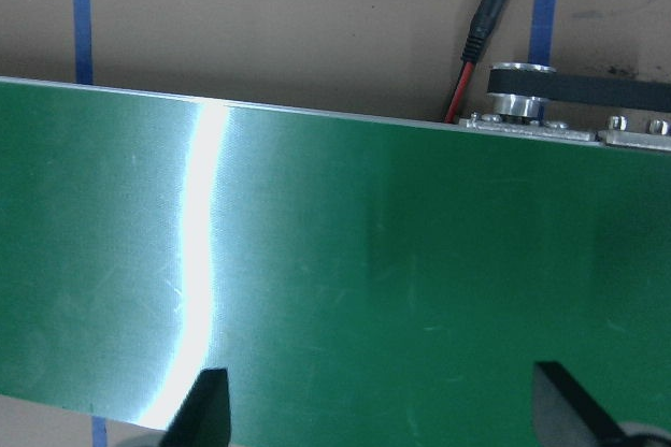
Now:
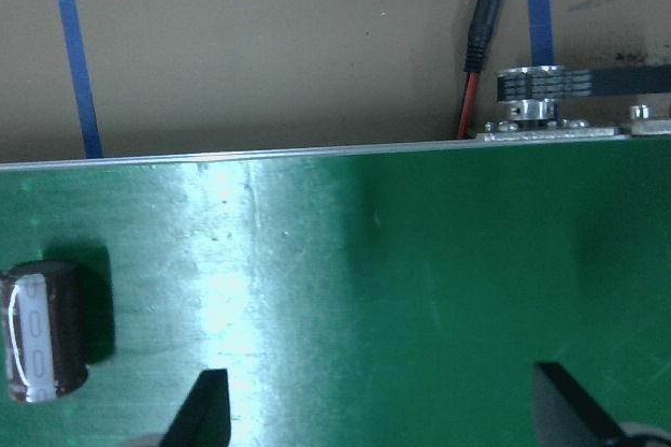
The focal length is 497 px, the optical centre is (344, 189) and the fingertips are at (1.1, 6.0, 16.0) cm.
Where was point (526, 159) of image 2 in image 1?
[505, 151]
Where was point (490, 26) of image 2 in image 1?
[494, 19]
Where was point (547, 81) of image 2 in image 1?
[538, 80]
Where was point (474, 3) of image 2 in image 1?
out of view
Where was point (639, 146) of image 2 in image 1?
[610, 155]
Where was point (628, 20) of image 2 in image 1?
[626, 36]
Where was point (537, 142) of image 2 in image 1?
[515, 136]
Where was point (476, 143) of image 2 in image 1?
[460, 128]
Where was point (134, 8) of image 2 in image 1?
out of view
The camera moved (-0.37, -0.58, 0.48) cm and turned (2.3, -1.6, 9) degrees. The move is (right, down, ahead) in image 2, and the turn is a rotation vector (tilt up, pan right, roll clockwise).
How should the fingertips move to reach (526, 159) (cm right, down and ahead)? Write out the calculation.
In image 1: (505, 151)
Lens distortion: small
With the camera's turn undone = (505, 151) rotated by (-2.3, 1.6, -9) degrees = (513, 145)
Parallax in y = 145 - 159 = -14 px
Pixels from centre = 145 - 189 = -44 px
Depth = (focal length · move down - pixels from centre · move ahead) / parallax = (497 · (-0.58) - (-44) · 0.48) / (-14) = (-288.26 - (-21.12)) / (-14) = -267.14 / (-14) = 19.1 cm
Right of the camera = (x - centre x) · depth / focal length = (526 - 344) · 19.1 / 497 = 7.0 cm
Down from the camera = (y - centre y) · depth / focal length = (159 - 189) · 19.1 / 497 = -1.2 cm
From the fingertips = (right, down, depth) - fingertips = (7.0, -1.2, 19.1) - (1.1, 6.0, 16.0) = (5.9, -7.2, 3.1) cm
Between the fingers? no
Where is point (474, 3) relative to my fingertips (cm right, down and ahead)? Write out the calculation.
In image 1: out of view, so can't triangulate
Estimated depth ≈ 24.0 cm
Right of the camera = (x - centre x) · depth / focal length = (474 - 344) · 24.0 / 497 = 6.3 cm
Down from the camera = (y - centre y) · depth / focal length = (3 - 189) · 24.0 / 497 = -9.0 cm
From the fingertips = (right, down, depth) - fingertips = (6.3, -9.0, 24.0) - (1.1, 6.0, 16.0) = (5.2, -15.0, 8.0) cm
Between the fingers? no
